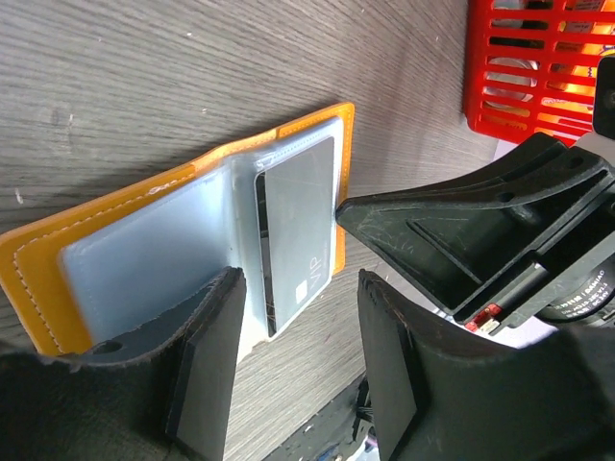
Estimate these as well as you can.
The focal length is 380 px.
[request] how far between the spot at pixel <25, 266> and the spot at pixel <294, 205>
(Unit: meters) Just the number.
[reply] 0.099
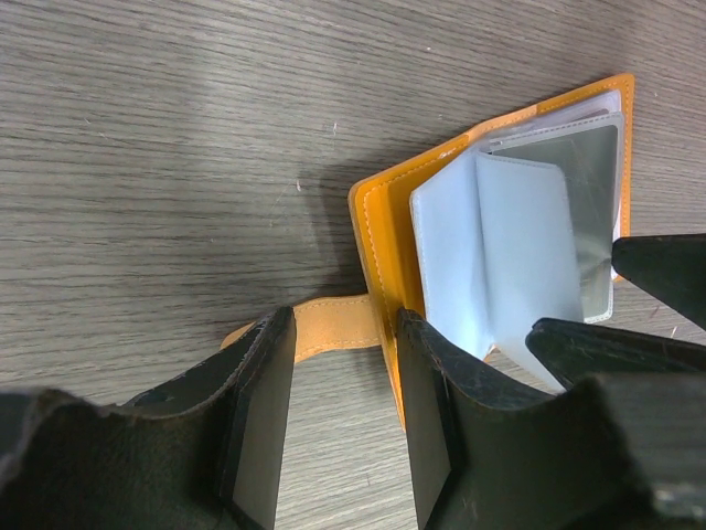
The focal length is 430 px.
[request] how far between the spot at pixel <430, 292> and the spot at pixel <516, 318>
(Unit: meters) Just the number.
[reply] 0.045
